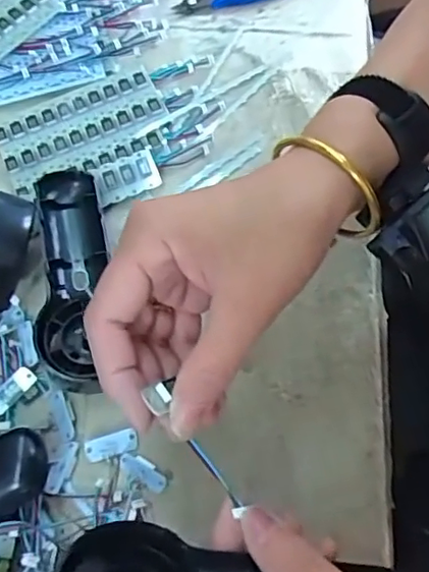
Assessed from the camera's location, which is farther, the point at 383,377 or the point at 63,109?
the point at 63,109

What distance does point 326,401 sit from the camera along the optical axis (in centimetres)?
36.7

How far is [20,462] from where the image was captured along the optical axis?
1.082 feet

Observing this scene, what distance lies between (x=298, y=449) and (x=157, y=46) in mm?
333

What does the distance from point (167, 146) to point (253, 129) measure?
69 mm

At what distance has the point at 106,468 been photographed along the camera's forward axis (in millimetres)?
355

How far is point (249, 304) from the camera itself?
0.830 ft

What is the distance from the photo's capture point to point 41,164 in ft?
1.466

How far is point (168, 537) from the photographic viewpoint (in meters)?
0.269

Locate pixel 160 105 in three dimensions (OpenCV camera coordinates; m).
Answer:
(-0.042, -0.140, 0.459)

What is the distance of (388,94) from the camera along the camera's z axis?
300 mm

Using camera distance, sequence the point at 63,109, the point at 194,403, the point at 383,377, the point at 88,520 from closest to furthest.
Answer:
1. the point at 194,403
2. the point at 88,520
3. the point at 383,377
4. the point at 63,109

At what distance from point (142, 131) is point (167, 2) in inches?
5.97

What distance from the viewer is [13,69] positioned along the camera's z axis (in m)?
0.479

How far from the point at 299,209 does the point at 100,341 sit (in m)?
0.101

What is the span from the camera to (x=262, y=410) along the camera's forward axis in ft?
1.198

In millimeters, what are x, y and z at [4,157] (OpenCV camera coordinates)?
(-158, -97, 453)

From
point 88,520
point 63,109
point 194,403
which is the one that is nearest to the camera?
point 194,403

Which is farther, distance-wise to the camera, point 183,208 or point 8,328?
point 8,328

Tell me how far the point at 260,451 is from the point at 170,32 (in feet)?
1.154

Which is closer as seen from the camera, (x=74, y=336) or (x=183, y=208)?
(x=183, y=208)

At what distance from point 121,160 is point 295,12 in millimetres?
217

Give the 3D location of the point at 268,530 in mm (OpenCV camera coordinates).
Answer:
(22, 100, 254)
